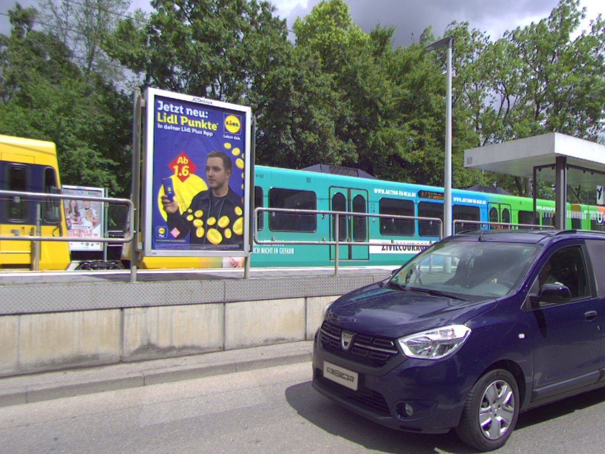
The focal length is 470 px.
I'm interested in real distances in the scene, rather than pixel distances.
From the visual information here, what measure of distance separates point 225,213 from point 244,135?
1.01 meters

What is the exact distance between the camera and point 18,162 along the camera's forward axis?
31.3ft

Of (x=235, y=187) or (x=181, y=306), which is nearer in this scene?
(x=181, y=306)

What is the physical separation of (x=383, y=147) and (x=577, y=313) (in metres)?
17.8

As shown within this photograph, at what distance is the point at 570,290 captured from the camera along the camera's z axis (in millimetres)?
4047

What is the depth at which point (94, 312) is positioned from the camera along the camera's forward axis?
5.08 metres

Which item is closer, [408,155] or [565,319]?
[565,319]

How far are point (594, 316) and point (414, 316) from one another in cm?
169

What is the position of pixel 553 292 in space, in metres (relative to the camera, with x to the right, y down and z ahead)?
(2.19, 0.55, 4.05)

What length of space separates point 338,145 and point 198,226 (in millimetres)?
16439

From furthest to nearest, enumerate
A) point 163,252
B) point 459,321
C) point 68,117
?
point 68,117 → point 163,252 → point 459,321

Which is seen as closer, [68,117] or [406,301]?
[406,301]

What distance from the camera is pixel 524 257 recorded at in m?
6.11

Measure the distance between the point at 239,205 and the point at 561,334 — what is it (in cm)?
386

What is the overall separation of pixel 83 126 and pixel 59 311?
519 inches

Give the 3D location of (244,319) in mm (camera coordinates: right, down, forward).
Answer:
(-727, 1120, 5977)

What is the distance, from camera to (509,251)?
490 centimetres

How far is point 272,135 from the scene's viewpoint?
18.9 metres

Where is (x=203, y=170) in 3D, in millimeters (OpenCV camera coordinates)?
(-1202, -661, 5828)

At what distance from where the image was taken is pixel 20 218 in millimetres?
9505

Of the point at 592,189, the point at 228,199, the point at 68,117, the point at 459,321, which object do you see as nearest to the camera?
the point at 459,321

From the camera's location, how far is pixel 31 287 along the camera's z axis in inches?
187

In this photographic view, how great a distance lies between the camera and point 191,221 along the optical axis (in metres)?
5.77
